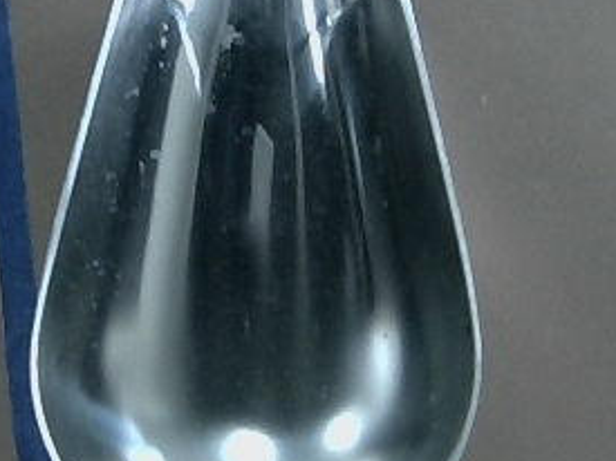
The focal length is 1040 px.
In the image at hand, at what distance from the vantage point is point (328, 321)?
24.8 centimetres

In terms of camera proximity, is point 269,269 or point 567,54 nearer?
point 269,269

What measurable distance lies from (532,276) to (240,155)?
8.2 centimetres

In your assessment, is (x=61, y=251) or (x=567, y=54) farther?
(x=567, y=54)

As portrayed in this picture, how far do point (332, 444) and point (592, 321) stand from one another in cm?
7.7

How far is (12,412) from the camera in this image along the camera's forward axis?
267 millimetres

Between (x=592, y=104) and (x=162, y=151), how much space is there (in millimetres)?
111

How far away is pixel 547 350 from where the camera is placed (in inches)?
10.70

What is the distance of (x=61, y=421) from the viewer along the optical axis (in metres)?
0.234

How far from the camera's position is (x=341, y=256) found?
0.249m

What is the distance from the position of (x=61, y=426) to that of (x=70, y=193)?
0.183 ft

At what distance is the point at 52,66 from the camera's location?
0.889 feet

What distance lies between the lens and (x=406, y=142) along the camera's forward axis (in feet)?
0.836

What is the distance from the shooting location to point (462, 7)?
0.900 ft

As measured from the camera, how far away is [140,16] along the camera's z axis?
0.252 meters

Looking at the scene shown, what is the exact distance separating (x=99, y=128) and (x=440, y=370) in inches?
3.92

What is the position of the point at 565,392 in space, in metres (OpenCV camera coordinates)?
(0.065, 0.041, 0.272)

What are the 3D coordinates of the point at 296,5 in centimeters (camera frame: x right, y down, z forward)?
(-0.3, -5.5, 25.5)

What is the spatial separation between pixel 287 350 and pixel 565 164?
0.288 feet

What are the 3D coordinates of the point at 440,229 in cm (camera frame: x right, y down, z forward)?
(3.1, 0.0, 25.1)
